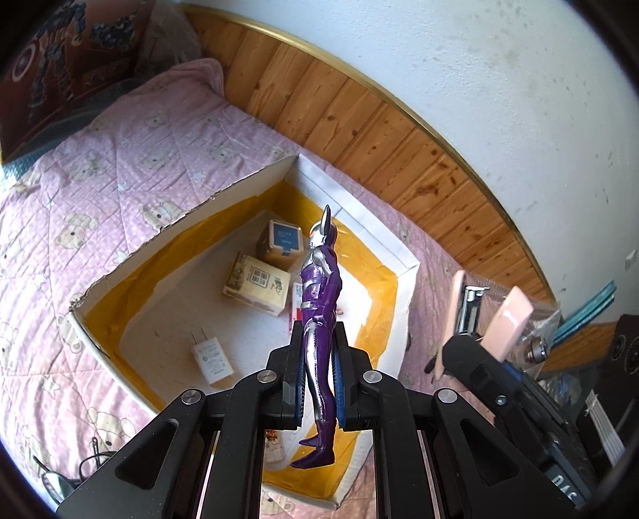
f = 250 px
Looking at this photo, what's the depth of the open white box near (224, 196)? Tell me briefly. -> Along the camera's viewing axis, the open white box near (224, 196) is 20.7 centimeters out.
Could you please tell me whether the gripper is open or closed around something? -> Closed around an object
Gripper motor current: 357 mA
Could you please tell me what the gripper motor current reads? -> 357 mA
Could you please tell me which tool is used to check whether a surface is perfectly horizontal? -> A spirit level
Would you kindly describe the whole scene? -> A black gripper holds a shiny purple figure above an open white box lined with yellow-brown tape, with several small items inside. The box rests on a pink quilted cover with a teddy bear pattern. Behind it are wooden panelling and a pale wall, with a patterned cushion at the upper left and assorted items on the right.
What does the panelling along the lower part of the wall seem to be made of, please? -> Wood
